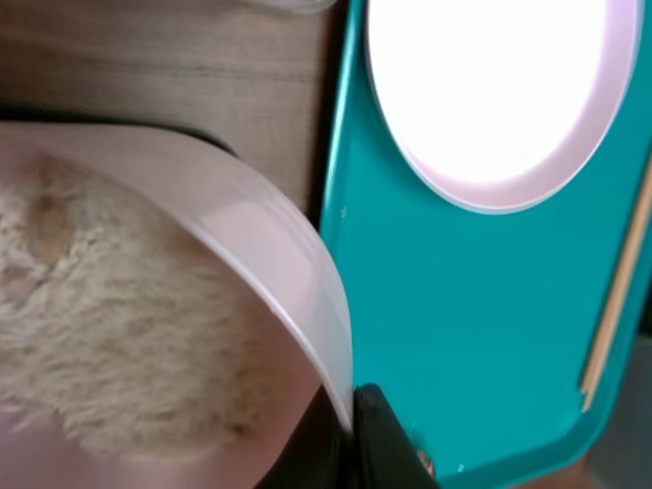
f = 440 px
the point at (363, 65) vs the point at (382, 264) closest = The point at (363, 65)
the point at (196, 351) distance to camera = 13.5 cm
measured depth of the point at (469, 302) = 28.8 cm
